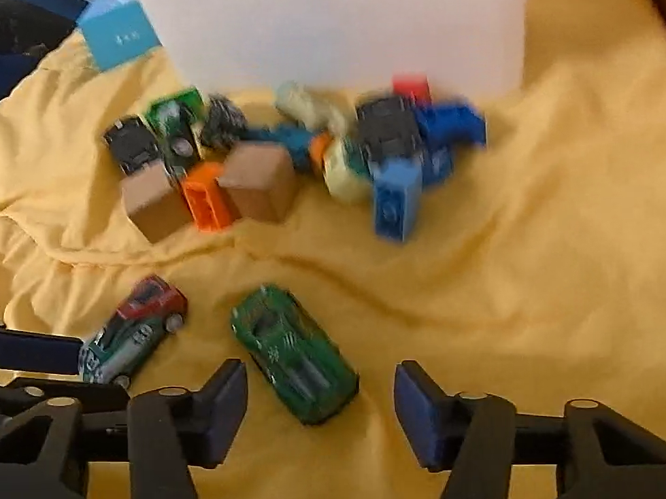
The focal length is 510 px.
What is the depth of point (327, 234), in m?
0.238
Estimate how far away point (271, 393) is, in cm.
19.4
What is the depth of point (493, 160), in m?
0.242
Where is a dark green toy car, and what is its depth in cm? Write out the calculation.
Location: (294, 354)
Edges: (263, 375), (324, 331)
Size in the image = sqrt((324 - 263)^2 + (375 - 331)^2) = 75 px
True size ≈ 2.8 cm
Distance = focal length * true size / size in the image = 510 * 2.8 / 75 = 19.0 cm
